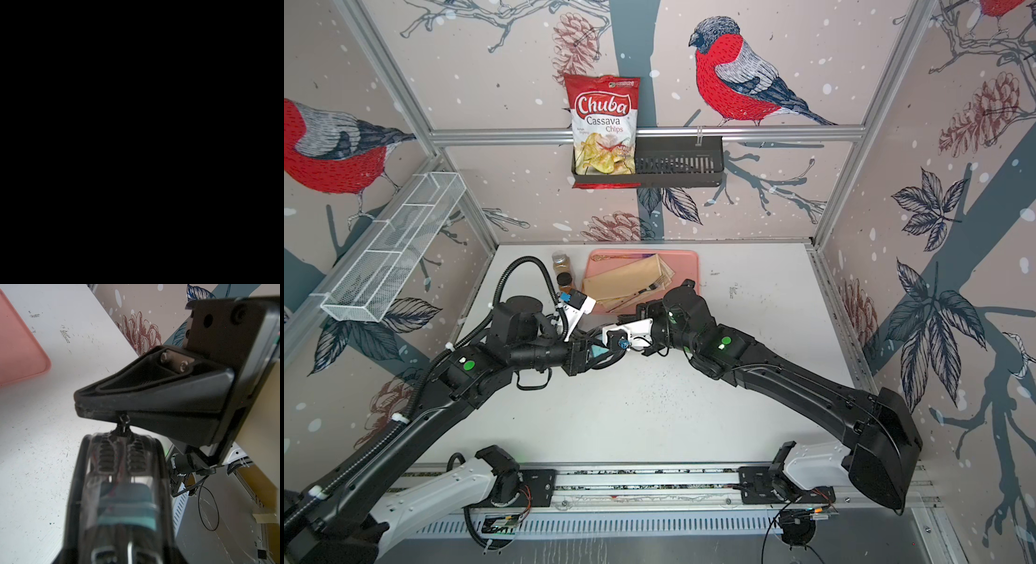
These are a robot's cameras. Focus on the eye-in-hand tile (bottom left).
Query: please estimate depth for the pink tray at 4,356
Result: 12.2 in.
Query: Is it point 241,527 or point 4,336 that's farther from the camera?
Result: Farther: point 241,527
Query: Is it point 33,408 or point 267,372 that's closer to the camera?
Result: I'd say point 267,372.
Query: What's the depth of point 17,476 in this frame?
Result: Around 10.1 in.
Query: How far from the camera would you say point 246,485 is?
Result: 33.2 in, roughly.
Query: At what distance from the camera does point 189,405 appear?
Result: The depth is 3.5 in.
